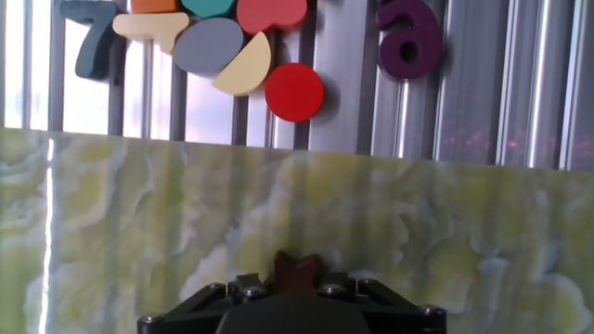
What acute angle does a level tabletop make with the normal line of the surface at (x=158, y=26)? 85 deg
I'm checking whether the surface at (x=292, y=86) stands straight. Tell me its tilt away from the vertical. 87 deg
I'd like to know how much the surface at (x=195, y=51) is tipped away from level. 2 deg
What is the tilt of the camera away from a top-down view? 4 deg
